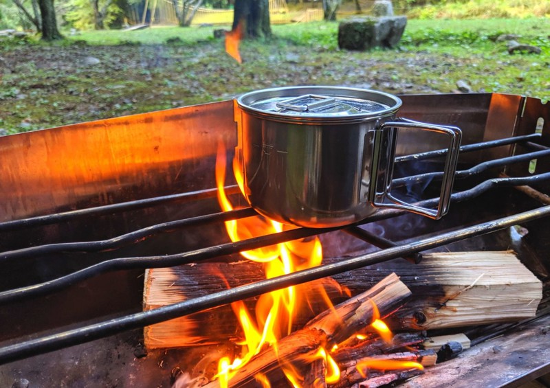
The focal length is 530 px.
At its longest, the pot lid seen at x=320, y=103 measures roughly 0.12 meters.
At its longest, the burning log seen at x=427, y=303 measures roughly 0.36 meters.
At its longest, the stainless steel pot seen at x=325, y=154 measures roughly 0.14 meters.
